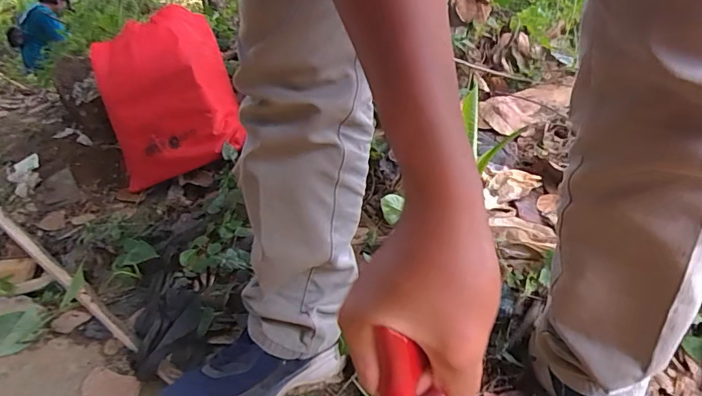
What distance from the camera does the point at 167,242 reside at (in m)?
0.950

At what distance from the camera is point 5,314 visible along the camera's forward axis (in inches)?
33.55

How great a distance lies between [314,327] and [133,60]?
944mm

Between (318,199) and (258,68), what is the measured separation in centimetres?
15.9

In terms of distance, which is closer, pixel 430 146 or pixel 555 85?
pixel 430 146

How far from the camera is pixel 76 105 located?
1.322 meters

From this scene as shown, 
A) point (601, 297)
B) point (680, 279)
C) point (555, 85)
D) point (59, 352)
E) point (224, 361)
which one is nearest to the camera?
point (680, 279)

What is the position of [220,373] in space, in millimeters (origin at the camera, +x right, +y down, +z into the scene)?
(-164, 218, 573)

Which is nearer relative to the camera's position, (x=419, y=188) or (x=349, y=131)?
(x=419, y=188)

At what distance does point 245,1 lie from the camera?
388mm

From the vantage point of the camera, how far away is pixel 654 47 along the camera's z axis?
1.030 ft

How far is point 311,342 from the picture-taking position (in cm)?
58.9

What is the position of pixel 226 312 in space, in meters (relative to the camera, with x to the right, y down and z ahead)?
(-0.214, 0.195, 0.778)

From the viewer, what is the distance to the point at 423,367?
0.247 m

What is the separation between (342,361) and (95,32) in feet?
5.475

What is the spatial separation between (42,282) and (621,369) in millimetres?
1186

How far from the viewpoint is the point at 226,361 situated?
587mm

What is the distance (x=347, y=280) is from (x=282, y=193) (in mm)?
195

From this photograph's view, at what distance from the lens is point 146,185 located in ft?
4.210

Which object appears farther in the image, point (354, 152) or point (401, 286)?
point (354, 152)

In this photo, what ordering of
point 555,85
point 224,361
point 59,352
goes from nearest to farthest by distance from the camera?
1. point 224,361
2. point 59,352
3. point 555,85

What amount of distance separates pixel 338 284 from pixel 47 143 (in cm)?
130.5

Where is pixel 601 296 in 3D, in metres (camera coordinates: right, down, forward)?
(0.252, 0.098, 0.456)
